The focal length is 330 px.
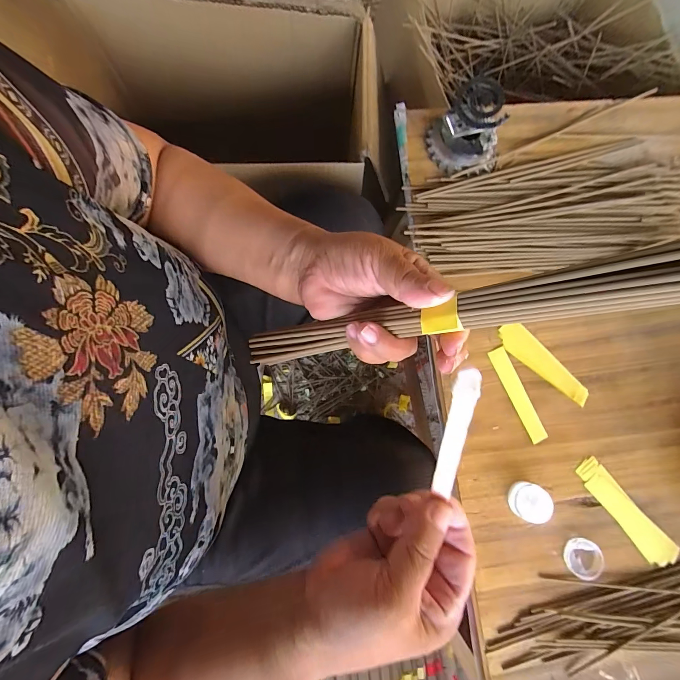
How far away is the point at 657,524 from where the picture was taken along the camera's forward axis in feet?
1.188

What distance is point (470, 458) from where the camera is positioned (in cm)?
36.5

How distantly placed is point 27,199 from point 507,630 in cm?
50.8

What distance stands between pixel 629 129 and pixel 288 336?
0.536m

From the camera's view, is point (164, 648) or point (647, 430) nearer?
point (164, 648)

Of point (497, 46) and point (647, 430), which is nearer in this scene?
point (647, 430)

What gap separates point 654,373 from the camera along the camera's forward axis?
39.1 cm

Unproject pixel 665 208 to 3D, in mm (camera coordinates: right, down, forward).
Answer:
(412, -166, 418)

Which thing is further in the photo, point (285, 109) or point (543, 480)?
point (285, 109)

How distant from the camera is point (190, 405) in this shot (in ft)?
0.712

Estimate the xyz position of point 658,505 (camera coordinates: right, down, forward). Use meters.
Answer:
(0.352, 0.183, 0.365)

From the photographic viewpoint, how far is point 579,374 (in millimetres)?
386

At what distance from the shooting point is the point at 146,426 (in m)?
0.187

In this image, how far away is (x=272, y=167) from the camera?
0.443 metres

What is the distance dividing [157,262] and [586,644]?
1.717ft

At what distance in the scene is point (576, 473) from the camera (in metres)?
0.369

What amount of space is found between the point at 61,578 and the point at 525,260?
47.3cm

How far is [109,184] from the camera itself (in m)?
0.217

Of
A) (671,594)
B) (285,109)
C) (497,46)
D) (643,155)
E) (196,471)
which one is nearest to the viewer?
(196,471)

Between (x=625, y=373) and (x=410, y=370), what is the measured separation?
1.485ft

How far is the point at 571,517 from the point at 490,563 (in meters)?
0.103

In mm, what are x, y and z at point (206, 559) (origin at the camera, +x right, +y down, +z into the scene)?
(-136, 225, 338)

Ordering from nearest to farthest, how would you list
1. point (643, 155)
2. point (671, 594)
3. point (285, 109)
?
point (671, 594), point (643, 155), point (285, 109)
